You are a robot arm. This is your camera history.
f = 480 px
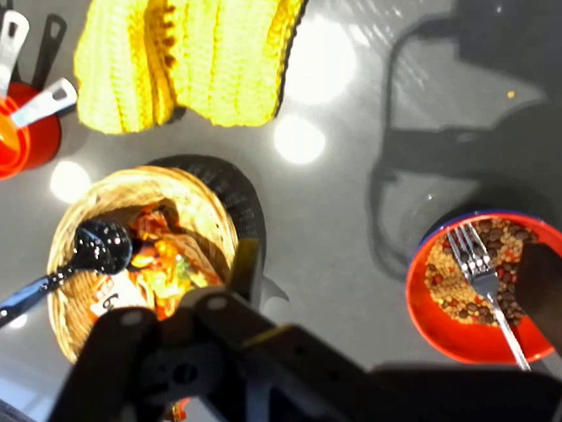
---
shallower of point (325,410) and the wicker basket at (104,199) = Point (325,410)
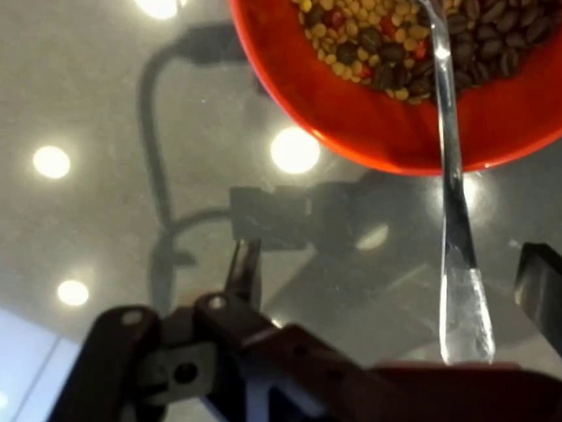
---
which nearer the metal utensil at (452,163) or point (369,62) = The metal utensil at (452,163)
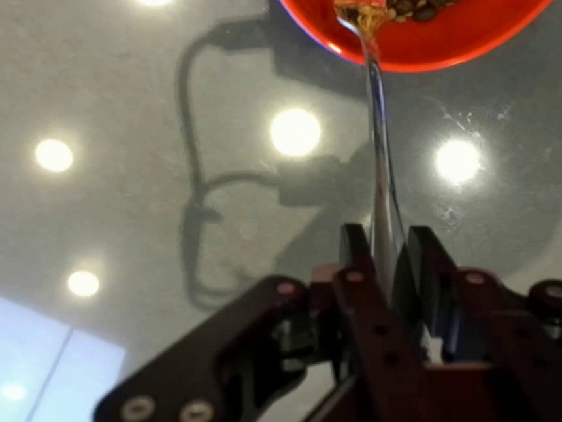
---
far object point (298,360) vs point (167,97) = Point (167,97)
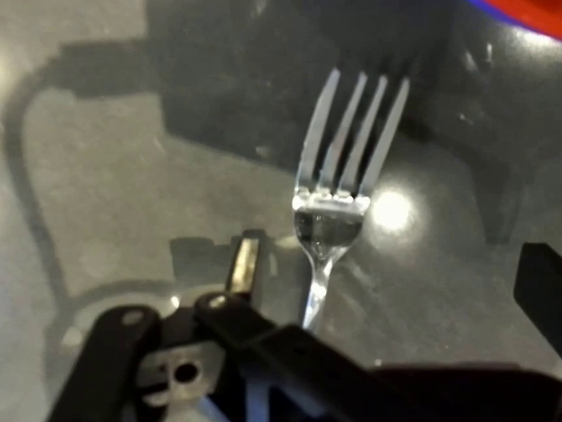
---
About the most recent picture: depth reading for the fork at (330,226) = 16.6 cm
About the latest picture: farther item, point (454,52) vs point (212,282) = Point (212,282)
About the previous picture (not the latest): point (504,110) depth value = 27.9 cm
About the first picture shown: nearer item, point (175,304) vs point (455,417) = Point (455,417)
